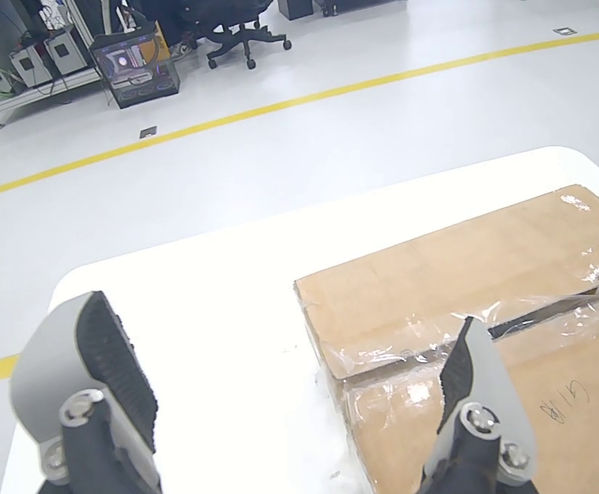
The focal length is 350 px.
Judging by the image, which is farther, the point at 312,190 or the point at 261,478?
the point at 312,190

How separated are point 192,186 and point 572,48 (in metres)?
2.550

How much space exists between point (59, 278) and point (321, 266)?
1504mm

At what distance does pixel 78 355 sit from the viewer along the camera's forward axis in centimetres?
8.0

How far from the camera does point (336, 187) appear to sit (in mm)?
1692

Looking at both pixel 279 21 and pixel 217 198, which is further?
pixel 279 21

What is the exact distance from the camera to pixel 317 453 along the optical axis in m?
0.362

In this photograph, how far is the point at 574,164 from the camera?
2.060 ft

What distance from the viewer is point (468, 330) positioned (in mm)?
110

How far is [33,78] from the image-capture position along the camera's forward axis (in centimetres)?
272.7

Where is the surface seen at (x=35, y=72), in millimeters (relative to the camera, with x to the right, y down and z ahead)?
(-2033, -1349, 2708)

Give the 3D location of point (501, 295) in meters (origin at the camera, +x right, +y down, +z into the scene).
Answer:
(0.165, 0.039, 0.280)

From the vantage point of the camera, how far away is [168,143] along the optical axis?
2.194 meters

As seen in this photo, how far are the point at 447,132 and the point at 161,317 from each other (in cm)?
179.1

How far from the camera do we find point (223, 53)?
2.862 metres

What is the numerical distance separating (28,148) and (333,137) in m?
2.173

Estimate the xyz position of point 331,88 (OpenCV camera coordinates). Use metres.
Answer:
(0.201, -1.003, 2.368)

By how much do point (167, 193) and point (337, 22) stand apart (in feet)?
7.572

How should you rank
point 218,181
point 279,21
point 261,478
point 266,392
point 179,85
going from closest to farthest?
point 261,478 < point 266,392 < point 218,181 < point 179,85 < point 279,21

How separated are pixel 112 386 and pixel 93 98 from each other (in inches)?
134.51

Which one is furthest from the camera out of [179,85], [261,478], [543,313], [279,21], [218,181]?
[279,21]

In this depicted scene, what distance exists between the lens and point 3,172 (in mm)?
2302

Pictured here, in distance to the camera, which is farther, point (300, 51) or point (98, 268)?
point (300, 51)
